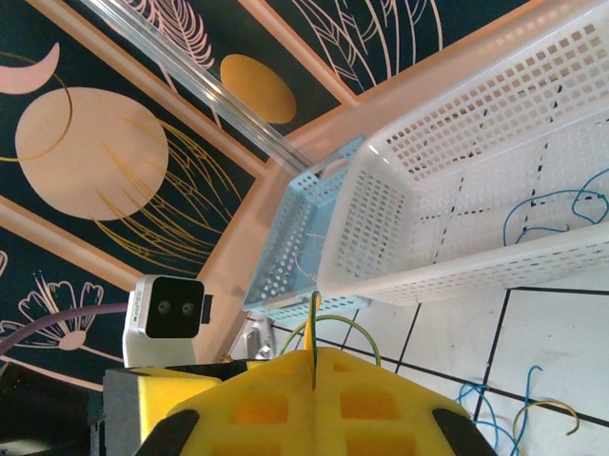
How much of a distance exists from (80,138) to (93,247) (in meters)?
0.203

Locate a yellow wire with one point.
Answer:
(312, 319)

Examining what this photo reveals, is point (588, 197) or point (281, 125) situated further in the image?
point (281, 125)

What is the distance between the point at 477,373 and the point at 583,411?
85 mm

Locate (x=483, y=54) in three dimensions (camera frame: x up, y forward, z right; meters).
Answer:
(0.232, 0.485, 0.234)

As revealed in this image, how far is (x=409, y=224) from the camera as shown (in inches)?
20.69

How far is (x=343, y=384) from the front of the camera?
72 millimetres

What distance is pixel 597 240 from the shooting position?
0.753 feet

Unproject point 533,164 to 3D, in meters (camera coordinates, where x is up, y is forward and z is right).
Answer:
(0.076, 0.424, 0.260)

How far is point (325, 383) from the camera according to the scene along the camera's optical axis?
73 millimetres

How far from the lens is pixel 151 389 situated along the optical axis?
16.7 cm

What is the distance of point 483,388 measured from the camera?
1.091ft

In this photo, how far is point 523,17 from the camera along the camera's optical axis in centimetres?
42.9

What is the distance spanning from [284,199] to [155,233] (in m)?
0.268

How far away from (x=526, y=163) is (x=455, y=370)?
25.1cm

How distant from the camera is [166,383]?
0.169m

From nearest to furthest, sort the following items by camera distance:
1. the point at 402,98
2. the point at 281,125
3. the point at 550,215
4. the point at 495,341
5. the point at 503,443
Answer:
1. the point at 503,443
2. the point at 495,341
3. the point at 550,215
4. the point at 402,98
5. the point at 281,125

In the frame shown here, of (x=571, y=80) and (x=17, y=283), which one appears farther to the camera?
(x=17, y=283)
